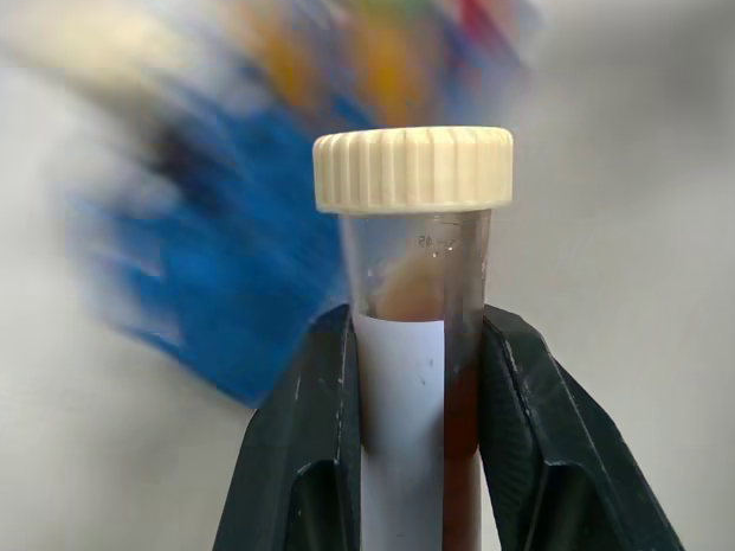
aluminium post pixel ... not in view
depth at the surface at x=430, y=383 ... 7.6cm
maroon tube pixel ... x=413, y=348
